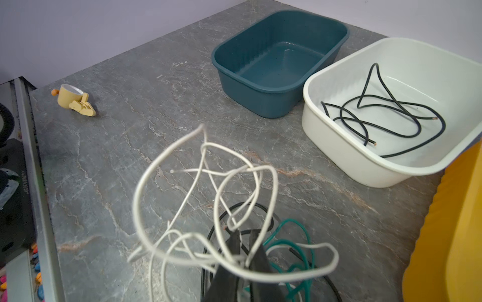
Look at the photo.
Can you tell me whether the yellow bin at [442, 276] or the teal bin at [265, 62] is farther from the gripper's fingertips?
teal bin
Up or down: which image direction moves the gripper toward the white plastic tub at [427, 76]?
up
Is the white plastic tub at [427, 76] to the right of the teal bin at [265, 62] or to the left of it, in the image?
right
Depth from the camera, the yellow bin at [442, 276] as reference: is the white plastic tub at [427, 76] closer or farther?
farther
